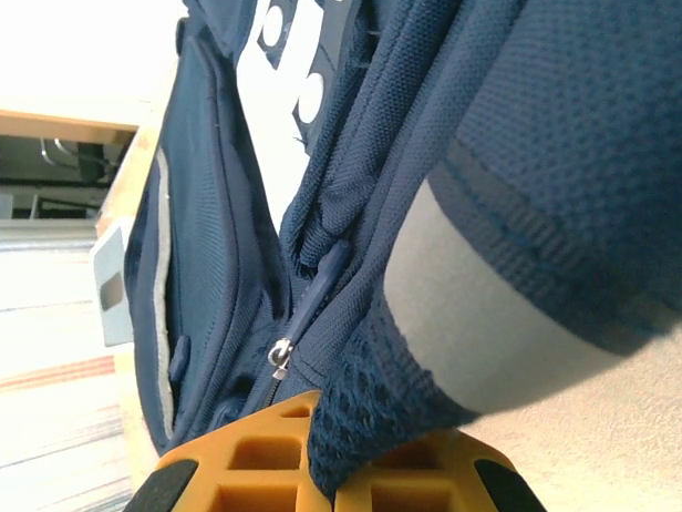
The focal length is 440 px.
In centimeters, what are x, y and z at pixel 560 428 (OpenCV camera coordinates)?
(8.2, 6.4, 16.3)

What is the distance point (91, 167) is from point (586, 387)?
3.144 m

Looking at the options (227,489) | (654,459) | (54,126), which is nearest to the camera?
(227,489)

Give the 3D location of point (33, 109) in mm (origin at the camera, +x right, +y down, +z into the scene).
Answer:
(-422, -201, 584)

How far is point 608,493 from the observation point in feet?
0.499

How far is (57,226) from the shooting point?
761 millimetres

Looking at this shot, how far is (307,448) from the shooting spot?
66 millimetres

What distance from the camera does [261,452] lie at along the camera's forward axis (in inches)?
2.88

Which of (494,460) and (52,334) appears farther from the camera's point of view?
(52,334)

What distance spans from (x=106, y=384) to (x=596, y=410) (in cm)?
79.0

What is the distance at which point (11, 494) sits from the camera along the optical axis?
0.631 m

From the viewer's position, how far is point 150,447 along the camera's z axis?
590 millimetres

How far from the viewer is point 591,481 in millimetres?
156

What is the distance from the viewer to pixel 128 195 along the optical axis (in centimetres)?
59.7

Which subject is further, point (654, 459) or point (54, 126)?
point (54, 126)

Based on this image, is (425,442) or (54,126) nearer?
(425,442)

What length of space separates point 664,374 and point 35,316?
0.838 metres

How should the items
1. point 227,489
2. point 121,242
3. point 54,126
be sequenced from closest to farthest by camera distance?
1. point 227,489
2. point 121,242
3. point 54,126

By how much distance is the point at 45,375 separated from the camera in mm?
696

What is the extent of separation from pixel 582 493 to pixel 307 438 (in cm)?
14.2

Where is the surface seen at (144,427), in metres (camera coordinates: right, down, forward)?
(-0.275, 0.239, 0.604)

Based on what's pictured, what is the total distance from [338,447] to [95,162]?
2992 mm

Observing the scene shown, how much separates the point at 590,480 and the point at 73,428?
2.561 feet
